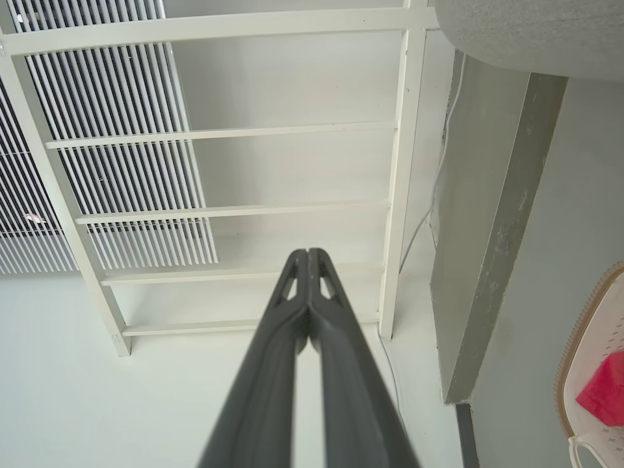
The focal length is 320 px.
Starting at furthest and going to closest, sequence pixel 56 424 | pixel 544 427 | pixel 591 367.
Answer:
pixel 56 424 > pixel 544 427 > pixel 591 367

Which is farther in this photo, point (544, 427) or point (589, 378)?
point (544, 427)

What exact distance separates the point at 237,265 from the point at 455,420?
849 mm

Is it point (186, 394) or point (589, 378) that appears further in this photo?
point (186, 394)

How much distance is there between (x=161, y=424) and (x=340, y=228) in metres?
0.85

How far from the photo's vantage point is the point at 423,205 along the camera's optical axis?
1.07 metres

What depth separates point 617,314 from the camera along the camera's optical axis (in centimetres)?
39.2

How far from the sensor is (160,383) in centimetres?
99.9

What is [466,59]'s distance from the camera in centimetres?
77.6

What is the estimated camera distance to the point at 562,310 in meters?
0.62

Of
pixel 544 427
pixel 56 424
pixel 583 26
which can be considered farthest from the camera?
pixel 56 424

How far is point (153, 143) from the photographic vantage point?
0.78m

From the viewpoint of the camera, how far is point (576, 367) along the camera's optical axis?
431 mm

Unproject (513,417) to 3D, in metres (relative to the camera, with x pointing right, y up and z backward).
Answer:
(0.498, -0.454, -0.784)

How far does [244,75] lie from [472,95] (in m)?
0.60

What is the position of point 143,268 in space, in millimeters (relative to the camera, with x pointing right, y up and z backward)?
(-526, -108, -971)

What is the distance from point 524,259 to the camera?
2.367 ft

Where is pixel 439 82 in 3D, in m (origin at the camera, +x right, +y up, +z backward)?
(0.358, 0.424, -0.888)

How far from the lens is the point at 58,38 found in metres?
0.62

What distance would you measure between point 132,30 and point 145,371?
97.1 centimetres

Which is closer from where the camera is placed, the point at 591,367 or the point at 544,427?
the point at 591,367

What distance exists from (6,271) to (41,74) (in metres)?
0.83

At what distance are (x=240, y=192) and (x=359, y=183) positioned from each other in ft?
1.31
